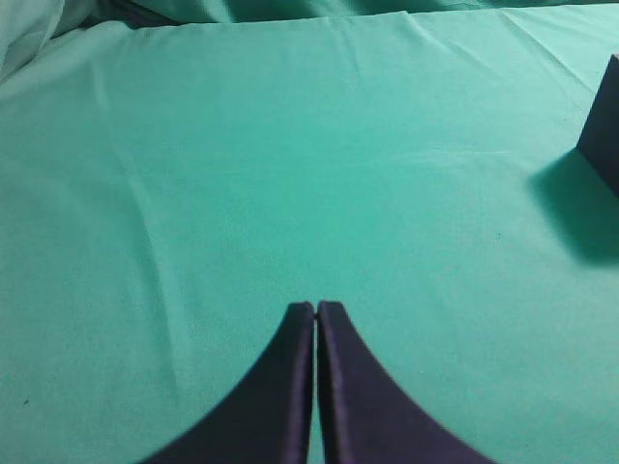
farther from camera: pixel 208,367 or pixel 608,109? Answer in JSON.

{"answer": "pixel 608,109"}

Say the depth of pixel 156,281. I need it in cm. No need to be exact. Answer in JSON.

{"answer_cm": 31}

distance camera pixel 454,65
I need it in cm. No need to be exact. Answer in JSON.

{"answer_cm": 51}

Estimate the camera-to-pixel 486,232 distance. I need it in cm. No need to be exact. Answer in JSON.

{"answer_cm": 33}

